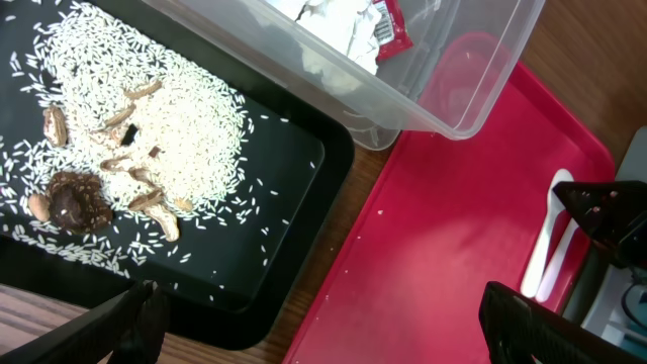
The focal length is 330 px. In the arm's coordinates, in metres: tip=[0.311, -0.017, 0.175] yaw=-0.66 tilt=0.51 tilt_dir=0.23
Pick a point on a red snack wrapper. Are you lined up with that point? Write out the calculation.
Red snack wrapper: pixel (394, 40)
Spot straight below the gripper: (247, 209)
Gap right in the image: about 0.125 m
Gap up in the image: about 0.147 m
Image right, in the arm's axes = (cos(yaw), sin(yaw)) = (cos(-0.66), sin(-0.66)) = (0.790, -0.613)
Image up, in the arm's axes = (-sin(yaw), cos(yaw)) = (0.613, 0.790)
Move = gap right * image right + gap up * image up = 0.125 * (0.790, -0.613) + 0.147 * (0.613, 0.790) = (0.189, 0.040) m
New position = tip + move = (0.311, -0.017) + (0.189, 0.040) = (0.500, 0.023) m
Distance to move = sqrt(0.189^2 + 0.040^2) = 0.193 m
Lined up (within 0.02 m)? 0.193 >= 0.02, so no
